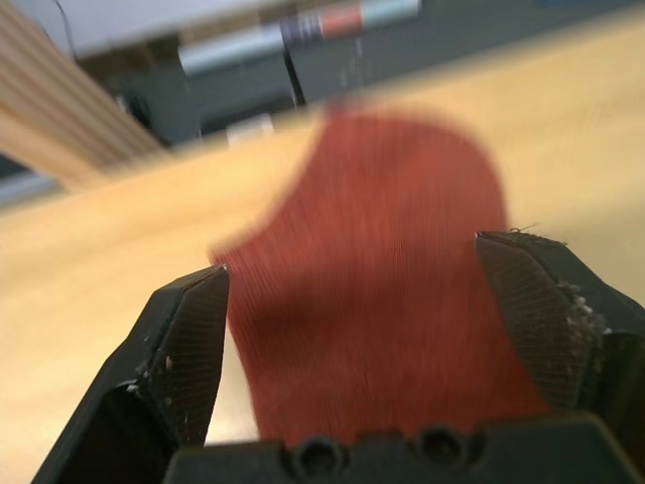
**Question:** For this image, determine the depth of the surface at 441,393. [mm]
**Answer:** 94 millimetres

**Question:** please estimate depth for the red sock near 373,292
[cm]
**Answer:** 10.7 centimetres

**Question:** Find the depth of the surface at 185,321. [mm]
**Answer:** 77 millimetres

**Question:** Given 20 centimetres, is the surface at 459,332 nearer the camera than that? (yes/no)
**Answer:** Yes

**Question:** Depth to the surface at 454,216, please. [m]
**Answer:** 0.112 metres

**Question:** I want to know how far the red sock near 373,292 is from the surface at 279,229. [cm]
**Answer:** 3.3 centimetres

